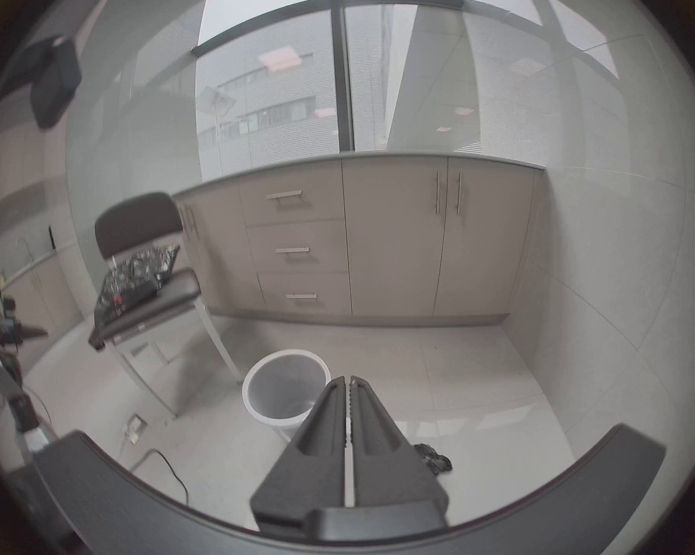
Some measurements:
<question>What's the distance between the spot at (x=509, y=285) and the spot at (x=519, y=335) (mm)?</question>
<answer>241 millimetres</answer>
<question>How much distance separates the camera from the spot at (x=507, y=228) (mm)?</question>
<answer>617 millimetres</answer>
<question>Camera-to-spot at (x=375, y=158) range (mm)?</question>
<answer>600 millimetres</answer>
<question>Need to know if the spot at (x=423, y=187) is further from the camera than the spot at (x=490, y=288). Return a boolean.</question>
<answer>false</answer>
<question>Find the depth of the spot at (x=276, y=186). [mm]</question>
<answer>690 millimetres</answer>
